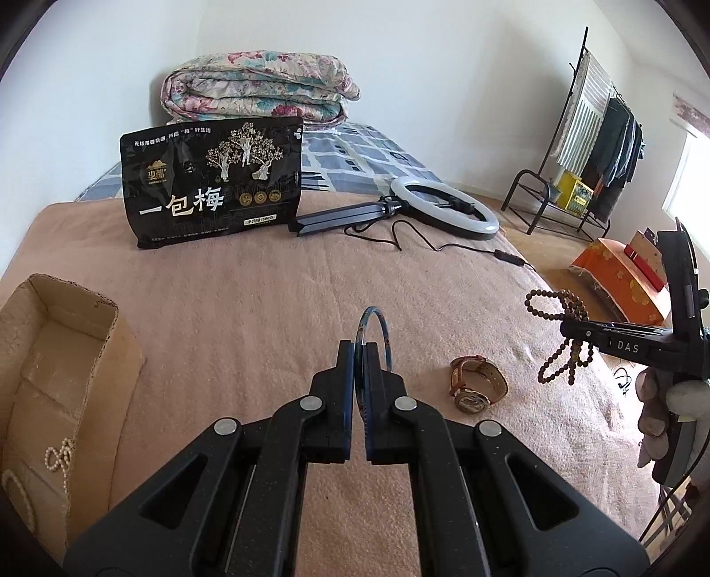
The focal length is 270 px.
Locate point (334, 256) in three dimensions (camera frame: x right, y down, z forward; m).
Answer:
(-0.027, -0.030, 0.349)

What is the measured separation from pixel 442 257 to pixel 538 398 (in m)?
0.252

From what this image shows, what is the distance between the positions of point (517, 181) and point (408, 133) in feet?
2.842

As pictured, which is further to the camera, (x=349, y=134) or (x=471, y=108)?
(x=471, y=108)

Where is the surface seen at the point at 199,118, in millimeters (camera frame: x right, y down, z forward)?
(-562, -581, 740)

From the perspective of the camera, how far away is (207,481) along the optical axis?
4.3cm

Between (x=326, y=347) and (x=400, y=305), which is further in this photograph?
(x=400, y=305)

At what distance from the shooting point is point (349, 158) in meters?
0.758

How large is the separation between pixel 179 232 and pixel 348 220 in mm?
239

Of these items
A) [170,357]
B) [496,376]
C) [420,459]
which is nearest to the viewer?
[420,459]

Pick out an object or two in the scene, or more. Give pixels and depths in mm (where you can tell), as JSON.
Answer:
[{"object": "cardboard box", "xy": [58, 354]}, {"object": "bed", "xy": [249, 310], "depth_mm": 252}, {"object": "thin bangle", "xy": [376, 336]}]

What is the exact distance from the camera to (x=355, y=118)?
137.7cm

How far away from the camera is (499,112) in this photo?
1472mm

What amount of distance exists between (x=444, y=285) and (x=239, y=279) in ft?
0.847

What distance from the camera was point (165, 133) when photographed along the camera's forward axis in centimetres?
22.2

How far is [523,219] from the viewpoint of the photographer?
1622 millimetres

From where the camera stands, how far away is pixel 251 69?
26.75 inches

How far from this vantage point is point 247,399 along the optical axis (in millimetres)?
186
